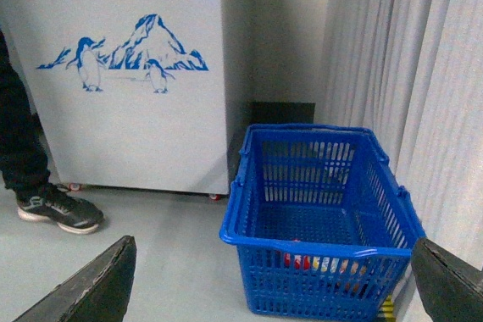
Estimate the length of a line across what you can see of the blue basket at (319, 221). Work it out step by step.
True size ≈ 31.0 cm
Edges: (225, 213), (424, 232)
Apparent size = √((424 − 225)² + (232 − 213)²) = 200 px
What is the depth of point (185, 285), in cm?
76.0
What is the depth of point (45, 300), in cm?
7.1
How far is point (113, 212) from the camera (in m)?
0.96
